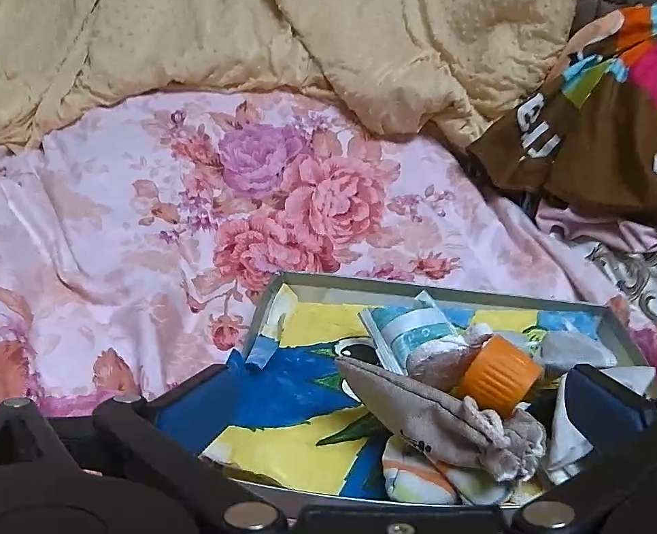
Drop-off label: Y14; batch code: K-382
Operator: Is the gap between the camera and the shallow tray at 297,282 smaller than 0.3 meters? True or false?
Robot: False
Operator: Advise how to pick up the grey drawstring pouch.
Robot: Pinch its gathered fabric gently.
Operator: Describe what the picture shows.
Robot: A black gripper is in front of a painted tray holding a cloth pouch, an orange cap and other small items, set on a pink floral sheet with a beige quilted cover behind.
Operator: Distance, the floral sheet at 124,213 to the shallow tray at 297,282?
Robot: Measured point to point, the floral sheet at 124,213 and the shallow tray at 297,282 are 0.231 meters apart.
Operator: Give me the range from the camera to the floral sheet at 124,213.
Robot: Relative to the camera, the floral sheet at 124,213 sits at a depth of 0.563 meters.
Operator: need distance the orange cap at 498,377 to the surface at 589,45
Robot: The distance of the orange cap at 498,377 from the surface at 589,45 is about 0.633 meters.
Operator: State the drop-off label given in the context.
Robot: The drop-off label is Y14.
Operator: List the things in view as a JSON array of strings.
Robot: ["black gripper", "painted tray", "grey drawstring pouch", "orange cap", "rolled fabric items", "pink floral sheet", "beige quilted cover", "brown multicoloured cloth"]
